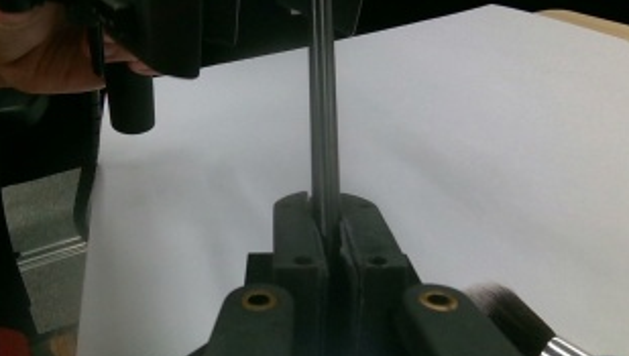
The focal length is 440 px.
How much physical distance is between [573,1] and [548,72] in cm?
88.7

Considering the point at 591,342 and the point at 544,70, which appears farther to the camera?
the point at 544,70

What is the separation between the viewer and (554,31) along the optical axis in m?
0.494

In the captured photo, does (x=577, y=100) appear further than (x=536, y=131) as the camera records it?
Yes

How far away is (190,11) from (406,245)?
17.6 centimetres

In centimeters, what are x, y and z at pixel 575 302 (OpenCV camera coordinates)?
(11.7, 5.6, 20.4)

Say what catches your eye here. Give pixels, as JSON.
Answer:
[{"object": "thin brush", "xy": [322, 90]}]

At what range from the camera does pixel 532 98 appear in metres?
0.372

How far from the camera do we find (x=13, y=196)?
157.4cm

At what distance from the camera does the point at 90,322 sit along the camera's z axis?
0.213 meters

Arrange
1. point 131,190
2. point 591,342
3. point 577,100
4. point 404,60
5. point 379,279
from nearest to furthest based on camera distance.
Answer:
1. point 379,279
2. point 591,342
3. point 131,190
4. point 577,100
5. point 404,60

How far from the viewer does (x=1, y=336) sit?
0.294 metres

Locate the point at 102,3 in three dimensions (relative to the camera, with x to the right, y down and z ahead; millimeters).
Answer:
(-58, -48, 118)

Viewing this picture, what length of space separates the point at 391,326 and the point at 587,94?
37.0 centimetres

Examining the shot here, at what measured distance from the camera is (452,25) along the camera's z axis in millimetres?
544

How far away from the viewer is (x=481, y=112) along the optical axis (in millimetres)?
359

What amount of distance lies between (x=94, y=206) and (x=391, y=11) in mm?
840

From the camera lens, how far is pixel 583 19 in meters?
0.582
